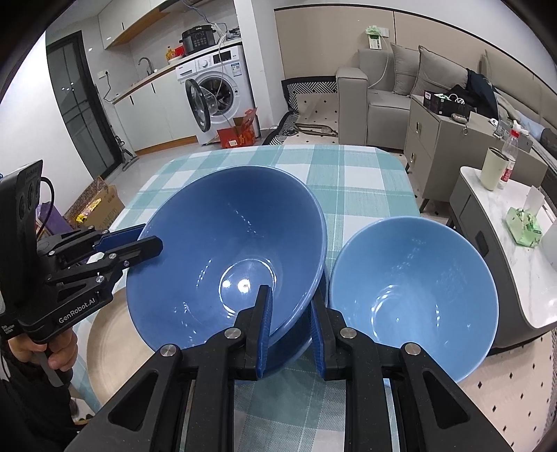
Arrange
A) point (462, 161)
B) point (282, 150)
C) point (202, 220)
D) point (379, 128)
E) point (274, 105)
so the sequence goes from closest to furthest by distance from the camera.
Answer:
point (202, 220) → point (282, 150) → point (462, 161) → point (379, 128) → point (274, 105)

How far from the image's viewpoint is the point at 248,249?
0.690ft

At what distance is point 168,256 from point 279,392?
0.581 feet

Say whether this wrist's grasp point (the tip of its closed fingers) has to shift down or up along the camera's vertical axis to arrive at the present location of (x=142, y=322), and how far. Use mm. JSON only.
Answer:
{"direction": "down", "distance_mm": 27}

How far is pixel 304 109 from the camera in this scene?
1811 millimetres

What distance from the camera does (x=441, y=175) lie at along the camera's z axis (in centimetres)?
66.5

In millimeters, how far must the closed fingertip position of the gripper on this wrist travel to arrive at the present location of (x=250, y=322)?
47

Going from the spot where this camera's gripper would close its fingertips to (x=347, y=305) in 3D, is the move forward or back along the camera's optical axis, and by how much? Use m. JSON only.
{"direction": "forward", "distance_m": 0.045}

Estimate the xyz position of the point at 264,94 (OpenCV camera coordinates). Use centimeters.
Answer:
(-18.9, -110.4, 132.9)

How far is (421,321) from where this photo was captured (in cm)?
18.9

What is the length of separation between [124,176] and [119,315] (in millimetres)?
2388

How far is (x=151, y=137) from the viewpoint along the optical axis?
184.0cm

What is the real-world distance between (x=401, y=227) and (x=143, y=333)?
9.79 inches

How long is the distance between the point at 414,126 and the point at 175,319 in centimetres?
115.5

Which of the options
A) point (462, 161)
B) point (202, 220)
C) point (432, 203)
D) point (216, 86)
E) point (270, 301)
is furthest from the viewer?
point (216, 86)

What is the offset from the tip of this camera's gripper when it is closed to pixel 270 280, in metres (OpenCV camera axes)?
(-0.018, 0.001, 0.065)

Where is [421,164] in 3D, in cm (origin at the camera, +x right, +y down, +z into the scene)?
(59.3, -34.2, 77.8)

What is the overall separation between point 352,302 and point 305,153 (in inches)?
15.19

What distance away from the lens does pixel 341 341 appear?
7.2 centimetres

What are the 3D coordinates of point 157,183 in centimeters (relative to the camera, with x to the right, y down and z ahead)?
(-36.8, -15.9, 50.0)

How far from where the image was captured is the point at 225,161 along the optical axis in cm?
50.3

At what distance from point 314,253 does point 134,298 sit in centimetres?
14.8

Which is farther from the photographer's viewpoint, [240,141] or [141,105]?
[141,105]

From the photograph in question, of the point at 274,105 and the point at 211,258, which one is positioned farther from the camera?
the point at 274,105

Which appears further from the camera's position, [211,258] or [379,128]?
[379,128]

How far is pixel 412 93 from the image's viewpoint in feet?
3.59

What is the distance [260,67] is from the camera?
114.8 centimetres
